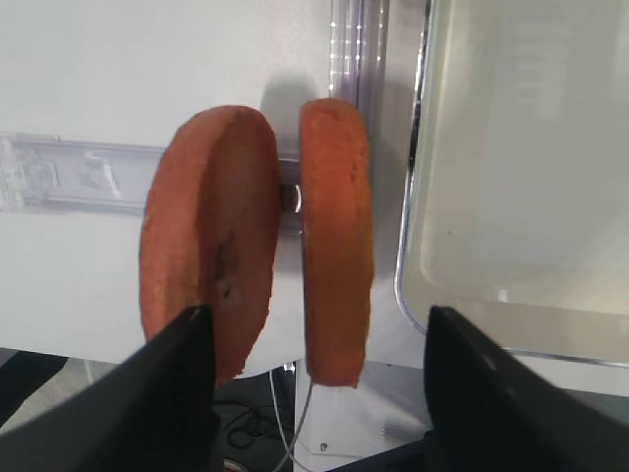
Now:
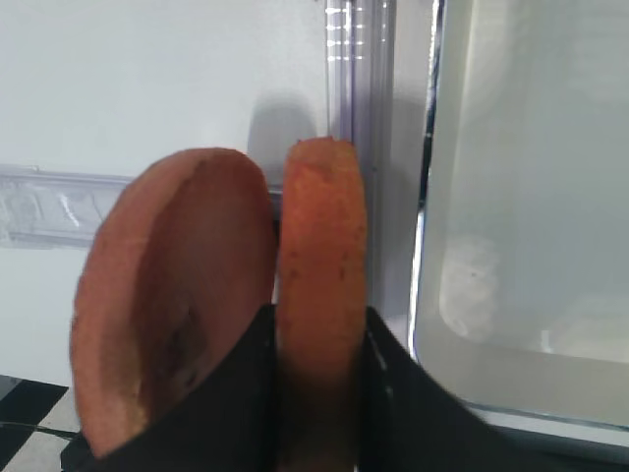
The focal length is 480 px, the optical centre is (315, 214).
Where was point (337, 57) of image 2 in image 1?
[340, 41]
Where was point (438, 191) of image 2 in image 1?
[421, 159]
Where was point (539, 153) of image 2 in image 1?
[503, 127]
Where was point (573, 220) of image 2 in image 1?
[529, 184]
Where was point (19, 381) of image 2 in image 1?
[14, 351]
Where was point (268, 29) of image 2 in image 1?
[283, 17]
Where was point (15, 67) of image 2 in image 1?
[47, 43]
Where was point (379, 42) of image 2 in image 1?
[377, 30]
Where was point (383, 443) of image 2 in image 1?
on the gripper
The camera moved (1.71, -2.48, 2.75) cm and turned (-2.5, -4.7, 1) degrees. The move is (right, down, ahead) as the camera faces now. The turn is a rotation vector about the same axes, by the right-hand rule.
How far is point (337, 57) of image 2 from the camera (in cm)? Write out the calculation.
Same point in image 1: (340, 41)
Lens distortion: small
With the camera's turn undone = (340, 41) rotated by (2.5, 4.7, -1) degrees = (377, 15)
Parallax in y = 15 - 57 = -42 px
Pixels from centre = 15 - 214 = -199 px
Depth = (focal length * move down - pixels from centre * move ahead) / parallax = (480 * (-2.48) - (-199) * 2.75) / (-42) = (-1190.4 - (-547.25)) / (-42) = -643.15 / (-42) = 15.3 cm
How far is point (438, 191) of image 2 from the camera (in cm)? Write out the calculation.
Same point in image 1: (421, 159)
Lens distortion: small
With the camera's turn undone = (421, 159) rotated by (2.5, 4.7, -1) degrees = (463, 134)
Parallax in y = 134 - 191 = -57 px
Pixels from centre = 134 - 214 = -80 px
Depth = (focal length * move down - pixels from centre * move ahead) / parallax = (480 * (-2.48) - (-80) * 2.75) / (-57) = (-1190.4 - (-220)) / (-57) = -970.4 / (-57) = 17.0 cm
